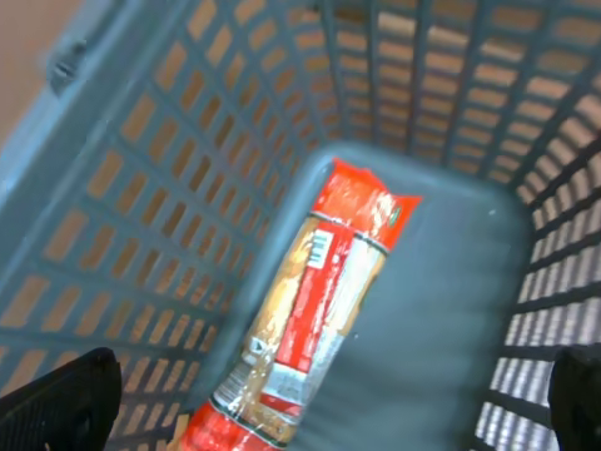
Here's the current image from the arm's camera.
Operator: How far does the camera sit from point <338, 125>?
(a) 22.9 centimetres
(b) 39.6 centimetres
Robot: b
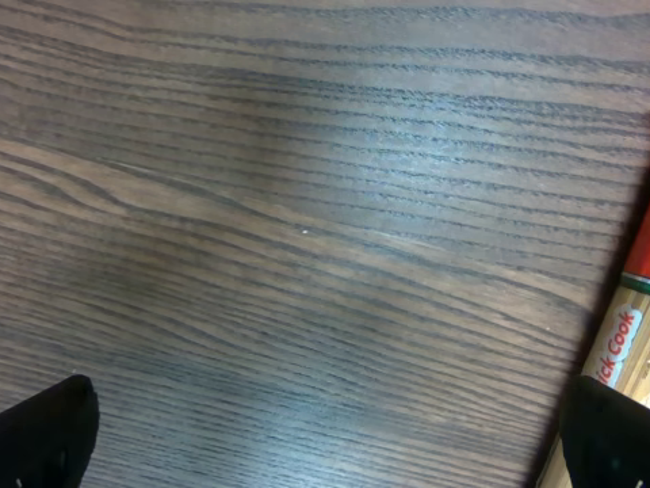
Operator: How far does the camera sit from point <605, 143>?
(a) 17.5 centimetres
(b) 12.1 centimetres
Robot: a
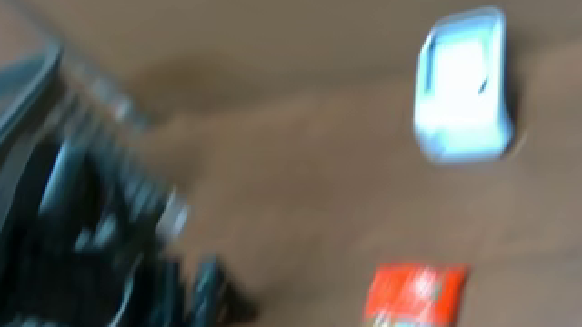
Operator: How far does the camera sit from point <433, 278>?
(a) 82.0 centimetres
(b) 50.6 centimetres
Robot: b
